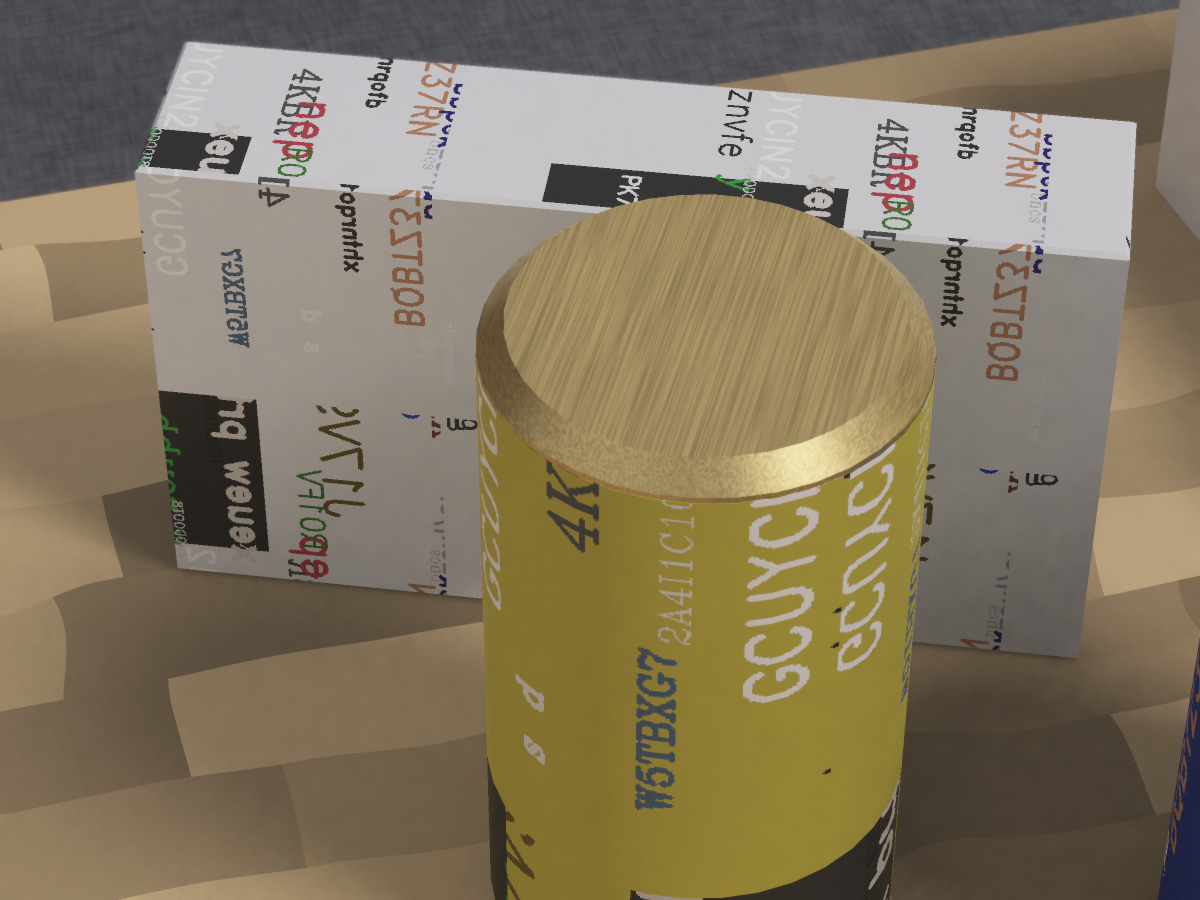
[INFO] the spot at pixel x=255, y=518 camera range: 63.6 cm
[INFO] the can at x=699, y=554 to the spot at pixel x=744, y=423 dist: 1.9 cm
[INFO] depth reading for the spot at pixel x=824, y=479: 49.3 cm
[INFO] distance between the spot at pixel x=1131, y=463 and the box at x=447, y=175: 15.8 cm
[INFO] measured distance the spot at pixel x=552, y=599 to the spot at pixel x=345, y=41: 161.2 cm
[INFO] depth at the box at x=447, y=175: 58.5 cm
